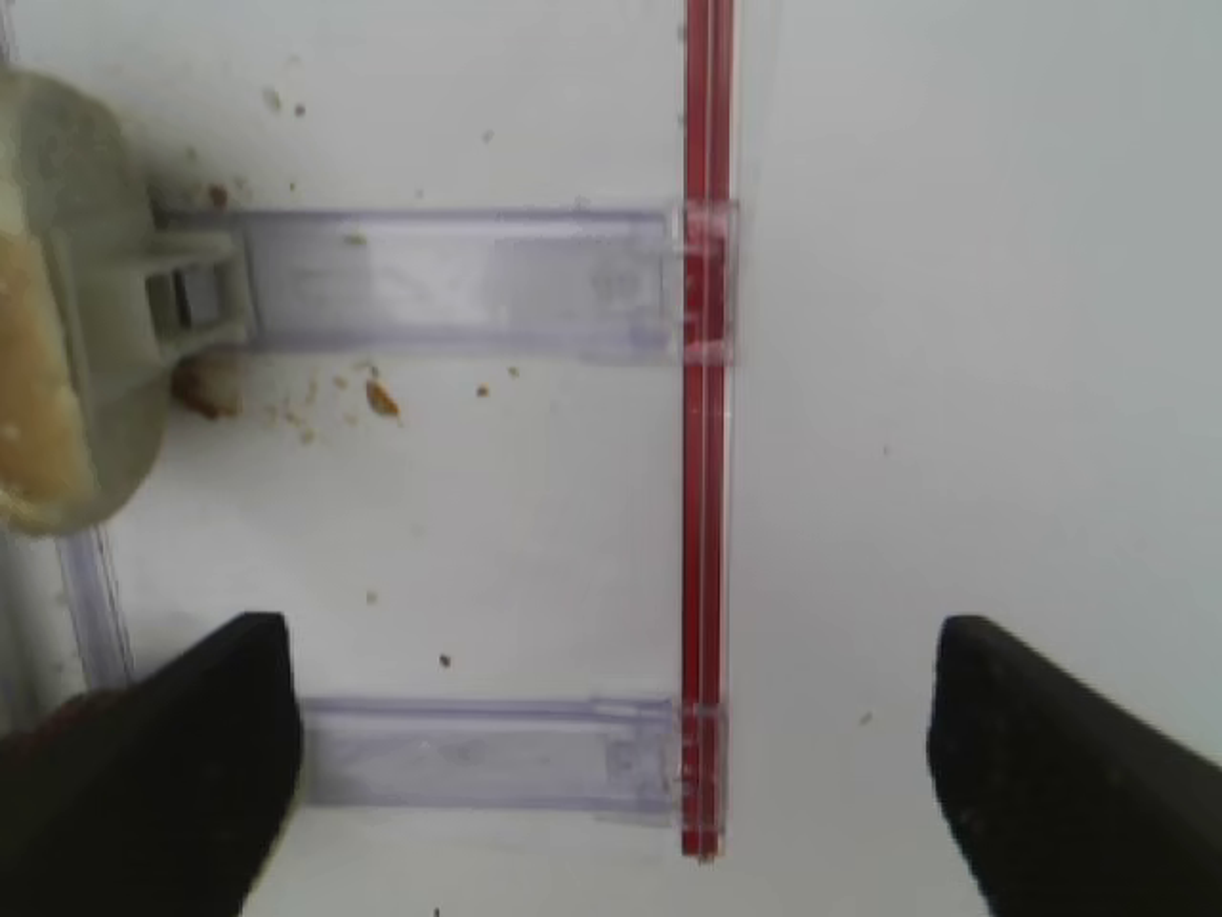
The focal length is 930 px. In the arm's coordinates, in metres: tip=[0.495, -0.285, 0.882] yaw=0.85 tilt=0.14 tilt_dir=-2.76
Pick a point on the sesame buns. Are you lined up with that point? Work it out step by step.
Sesame buns: pixel (46, 306)
Where the gripper would land: (673, 419)
Error right in the image: about -0.095 m
Error up in the image: about 0.040 m
Image right, in the arm's axes = (cos(yaw), sin(yaw)) = (cos(0.85), sin(0.85)) = (0.660, 0.751)
Image up, in the arm's axes = (-sin(yaw), cos(yaw)) = (-0.751, 0.660)
Move = error right * image right + error up * image up = -0.095 * (0.660, 0.751) + 0.040 * (-0.751, 0.660) = (-0.093, -0.045) m
Target = tip + move = (0.495, -0.285) + (-0.093, -0.045) = (0.402, -0.330) m
Distance to move = sqrt((-0.093)^2 + (-0.045)^2) = 0.103 m
Lined up (within 0.02 m)? 0.103 >= 0.02, so no
